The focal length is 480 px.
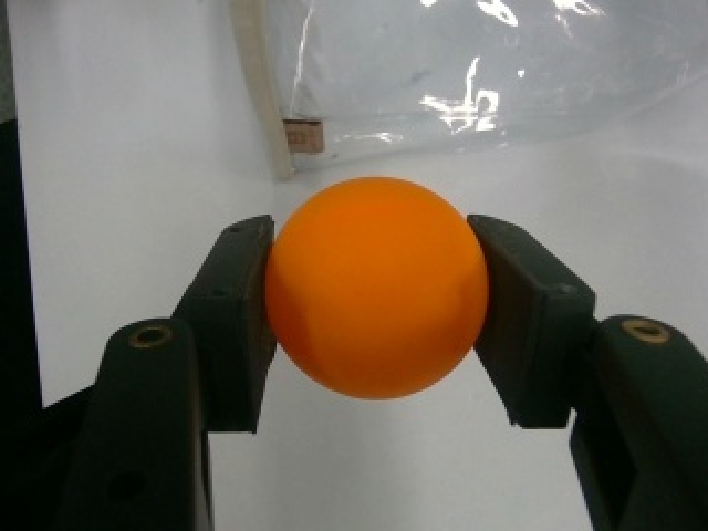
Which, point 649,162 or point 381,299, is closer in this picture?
point 381,299

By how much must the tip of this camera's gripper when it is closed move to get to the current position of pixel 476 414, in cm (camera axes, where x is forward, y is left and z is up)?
(13.9, -5.9, -7.1)

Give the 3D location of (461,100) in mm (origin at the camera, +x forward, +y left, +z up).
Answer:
(264, -58, 90)

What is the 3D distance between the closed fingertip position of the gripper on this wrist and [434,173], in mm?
165

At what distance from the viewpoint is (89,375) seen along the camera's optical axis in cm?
27.5

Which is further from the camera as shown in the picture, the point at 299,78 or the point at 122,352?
the point at 299,78

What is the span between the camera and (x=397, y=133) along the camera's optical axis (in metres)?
0.27

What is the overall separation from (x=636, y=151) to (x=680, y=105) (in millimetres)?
32

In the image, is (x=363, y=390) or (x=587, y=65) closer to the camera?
(x=363, y=390)

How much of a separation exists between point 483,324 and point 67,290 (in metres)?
0.27

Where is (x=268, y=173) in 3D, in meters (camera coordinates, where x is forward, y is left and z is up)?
(0.272, 0.049, 0.052)

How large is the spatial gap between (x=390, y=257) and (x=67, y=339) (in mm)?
263

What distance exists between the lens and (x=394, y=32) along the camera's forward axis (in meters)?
0.27

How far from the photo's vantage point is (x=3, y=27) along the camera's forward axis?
1026mm

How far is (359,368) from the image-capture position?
88mm

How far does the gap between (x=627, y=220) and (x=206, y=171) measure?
22.9cm

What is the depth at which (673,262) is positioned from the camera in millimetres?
247

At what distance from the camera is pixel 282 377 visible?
0.863 feet

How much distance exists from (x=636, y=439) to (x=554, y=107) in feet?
0.77

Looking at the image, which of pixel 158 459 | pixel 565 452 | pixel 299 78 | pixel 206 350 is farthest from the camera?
pixel 299 78

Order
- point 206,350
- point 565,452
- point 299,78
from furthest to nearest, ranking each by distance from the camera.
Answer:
point 299,78 → point 565,452 → point 206,350

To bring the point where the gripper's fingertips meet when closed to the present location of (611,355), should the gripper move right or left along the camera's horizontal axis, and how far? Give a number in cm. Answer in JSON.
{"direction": "right", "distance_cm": 3.2}

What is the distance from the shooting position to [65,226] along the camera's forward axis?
0.927 ft

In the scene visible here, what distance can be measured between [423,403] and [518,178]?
12.9 centimetres

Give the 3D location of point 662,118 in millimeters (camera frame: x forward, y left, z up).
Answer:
(252, -159, 76)

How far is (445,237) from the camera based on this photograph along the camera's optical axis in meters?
0.09

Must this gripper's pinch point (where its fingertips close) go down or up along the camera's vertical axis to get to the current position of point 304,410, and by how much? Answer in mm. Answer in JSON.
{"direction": "down", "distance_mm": 72}
